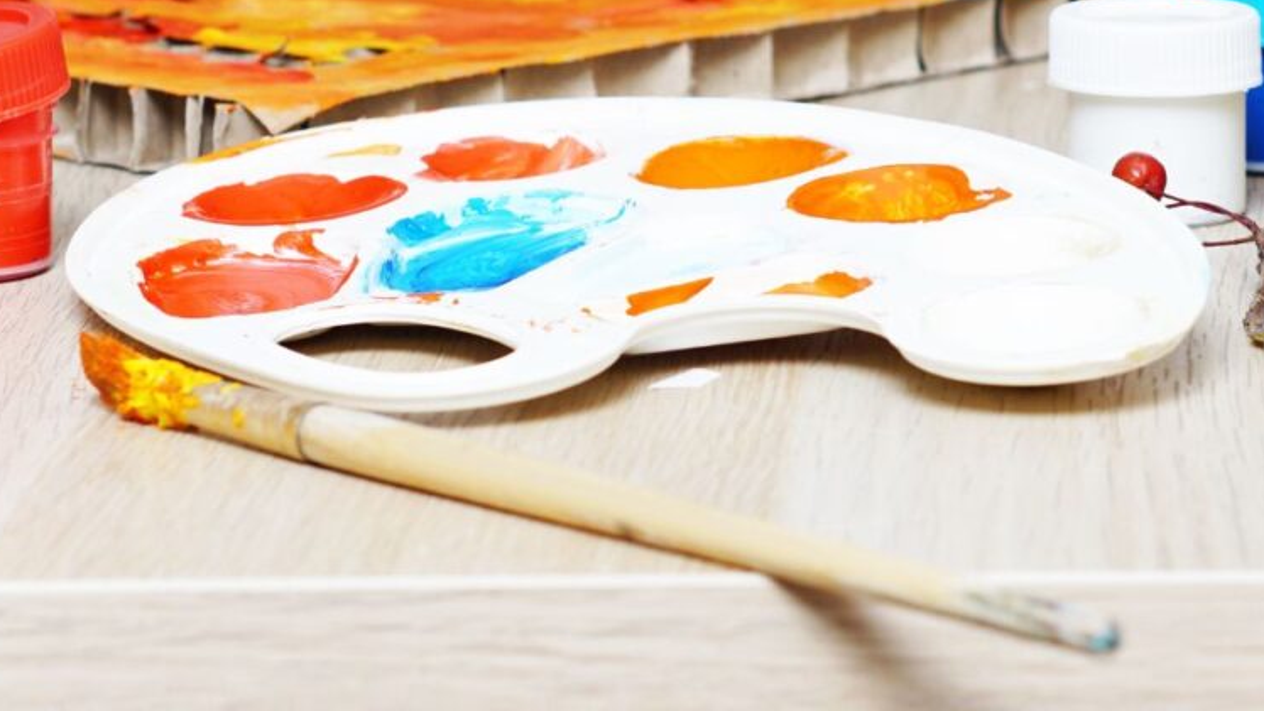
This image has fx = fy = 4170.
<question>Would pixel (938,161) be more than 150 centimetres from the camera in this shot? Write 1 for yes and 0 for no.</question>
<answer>0</answer>
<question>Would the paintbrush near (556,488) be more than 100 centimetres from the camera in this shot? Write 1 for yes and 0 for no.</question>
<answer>0</answer>
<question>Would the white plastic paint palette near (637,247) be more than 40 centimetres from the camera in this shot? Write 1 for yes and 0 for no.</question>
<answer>1</answer>
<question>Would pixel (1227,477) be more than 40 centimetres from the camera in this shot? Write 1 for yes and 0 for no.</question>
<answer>1</answer>
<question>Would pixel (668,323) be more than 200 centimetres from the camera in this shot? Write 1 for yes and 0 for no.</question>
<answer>0</answer>
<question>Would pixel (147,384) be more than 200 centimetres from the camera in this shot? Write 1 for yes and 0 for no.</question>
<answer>0</answer>
